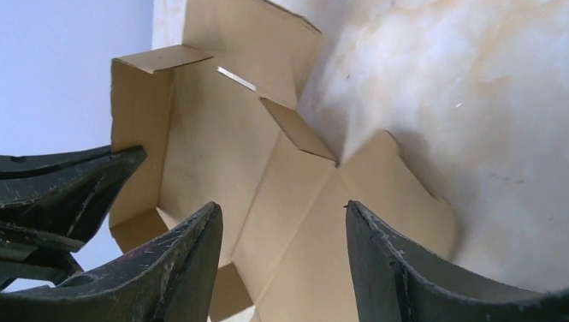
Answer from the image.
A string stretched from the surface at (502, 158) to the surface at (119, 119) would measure 231 mm.
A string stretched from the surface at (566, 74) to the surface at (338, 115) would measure 120 mm.
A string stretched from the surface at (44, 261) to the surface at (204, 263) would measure 182 mm.
